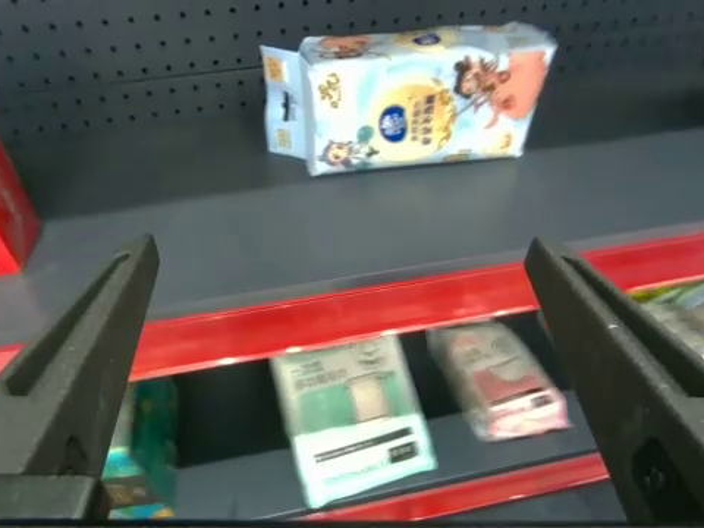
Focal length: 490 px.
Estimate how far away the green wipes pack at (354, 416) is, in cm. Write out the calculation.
Actual size ≈ 18.0 cm
Opposite edges: (289, 434), (416, 400)
Size in the image = sqrt((416 - 289)^2 + (434 - 400)^2) = 131 px
Distance from the camera = focal length * actual size / size in the image = 490 * 18.0 / 131 = 67.3 cm
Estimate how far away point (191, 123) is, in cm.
56.9
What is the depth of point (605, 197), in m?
0.416
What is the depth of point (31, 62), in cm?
51.1
